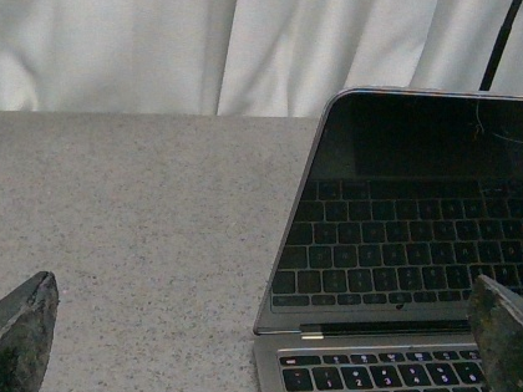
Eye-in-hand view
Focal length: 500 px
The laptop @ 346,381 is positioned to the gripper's right.
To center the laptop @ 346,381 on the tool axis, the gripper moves 77 millimetres right and 197 millimetres down.
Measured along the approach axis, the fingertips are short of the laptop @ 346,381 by 141 millimetres.
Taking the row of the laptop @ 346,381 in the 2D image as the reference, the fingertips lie above it.
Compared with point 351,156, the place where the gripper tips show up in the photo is lower.
